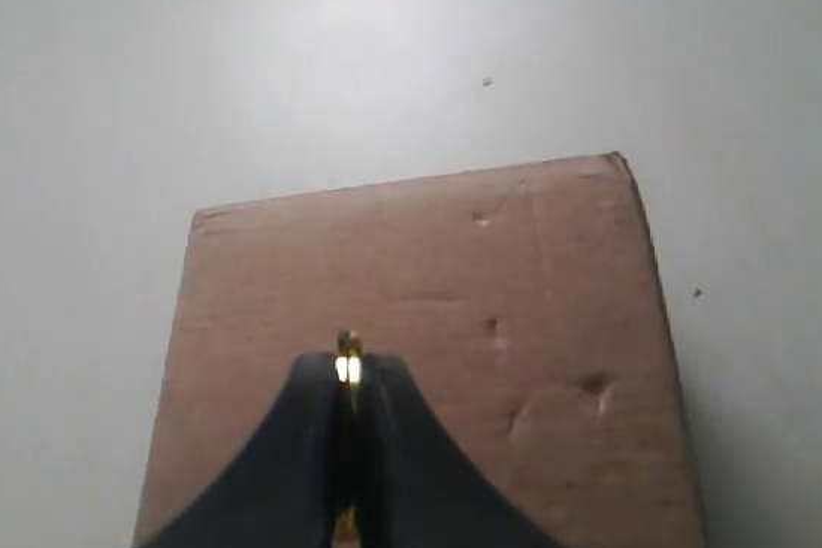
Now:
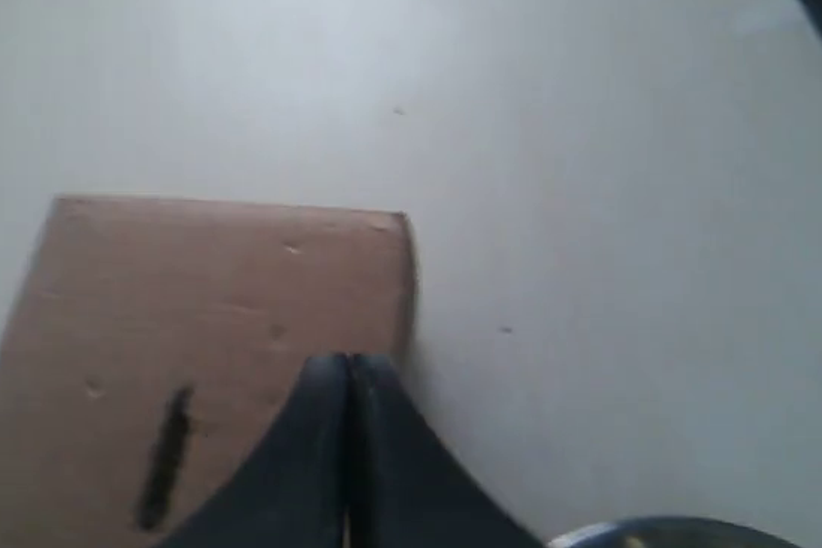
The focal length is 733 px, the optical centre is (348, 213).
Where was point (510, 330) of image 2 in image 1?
[700, 297]
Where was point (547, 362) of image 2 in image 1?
[761, 324]
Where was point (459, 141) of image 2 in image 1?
[574, 102]
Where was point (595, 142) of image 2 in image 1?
[741, 60]
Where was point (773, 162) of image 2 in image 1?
out of view
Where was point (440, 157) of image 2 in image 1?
[556, 125]
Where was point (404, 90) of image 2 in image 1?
[496, 67]
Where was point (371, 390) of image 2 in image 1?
on the gripper
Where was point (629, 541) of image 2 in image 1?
out of view
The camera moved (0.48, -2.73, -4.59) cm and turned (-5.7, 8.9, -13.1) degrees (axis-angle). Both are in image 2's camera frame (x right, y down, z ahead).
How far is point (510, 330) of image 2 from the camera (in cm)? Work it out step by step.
Match in image 1: (700, 297)
Lens distortion: small
Without the rotation = (700, 297) rotated by (5.7, -8.9, 13.1) degrees = (549, 281)
Shift in y = 281 − 330 = -49 px
Pixels from centre = 281 − 213 = 68 px
Depth = (focal length × move down − pixels from centre × move ahead) ÷ shift = (733 × (-2.73) − 68 × (-4.59)) ÷ (-49) = (-2001.09 − (-312.12)) ÷ (-49) = -1688.97 ÷ (-49) = 34.5 cm
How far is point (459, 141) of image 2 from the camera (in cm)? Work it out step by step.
Match in image 1: (574, 102)
Lens distortion: small
Without the rotation = (574, 102) rotated by (5.7, -8.9, 13.1) degrees = (484, 73)
Shift in y = 73 − 141 = -68 px
Pixels from centre = 73 − 213 = -140 px
Depth = (focal length × move down − pixels from centre × move ahead) ÷ shift = (733 × (-2.73) − (-140) × (-4.59)) ÷ (-68) = (-2001.09 − 642.6) ÷ (-68) = -2643.69 ÷ (-68) = 38.9 cm
